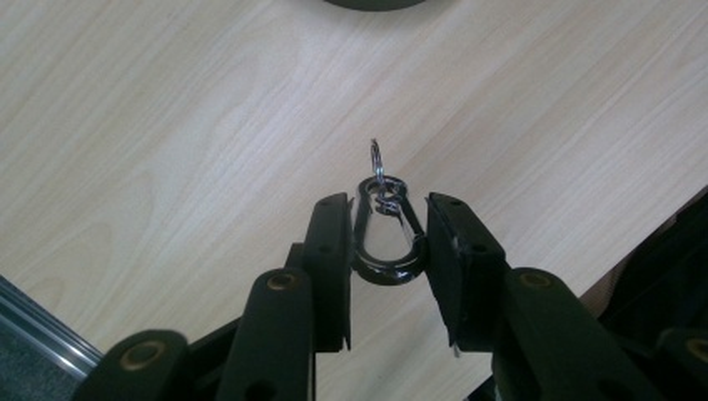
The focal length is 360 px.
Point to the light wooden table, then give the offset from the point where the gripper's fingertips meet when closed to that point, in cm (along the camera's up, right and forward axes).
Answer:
(166, 126), offset (5.1, -12.0, 9.8)

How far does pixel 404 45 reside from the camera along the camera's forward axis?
0.682 feet

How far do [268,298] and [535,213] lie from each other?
0.680 feet

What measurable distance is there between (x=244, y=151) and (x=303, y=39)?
7.3cm

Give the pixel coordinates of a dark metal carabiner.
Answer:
(384, 243)

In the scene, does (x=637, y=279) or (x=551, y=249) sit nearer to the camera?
(x=551, y=249)

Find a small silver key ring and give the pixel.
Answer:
[376, 162]

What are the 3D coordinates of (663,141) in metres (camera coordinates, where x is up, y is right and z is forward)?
(0.037, 0.191, 0.222)

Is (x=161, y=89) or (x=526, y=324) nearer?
(x=526, y=324)

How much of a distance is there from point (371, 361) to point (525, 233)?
0.131 meters

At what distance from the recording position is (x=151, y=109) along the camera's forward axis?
0.210 m

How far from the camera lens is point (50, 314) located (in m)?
0.239

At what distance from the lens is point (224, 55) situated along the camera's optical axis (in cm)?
20.6

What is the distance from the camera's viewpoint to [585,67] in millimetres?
213

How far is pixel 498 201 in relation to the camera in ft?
0.741

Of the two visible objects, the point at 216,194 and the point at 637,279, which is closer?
the point at 216,194

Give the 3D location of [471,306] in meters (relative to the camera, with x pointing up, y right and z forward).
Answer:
(-0.023, 0.025, 0.077)

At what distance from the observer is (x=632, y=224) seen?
0.231 metres

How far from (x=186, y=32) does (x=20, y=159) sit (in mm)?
124

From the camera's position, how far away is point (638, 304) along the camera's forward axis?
0.981 feet
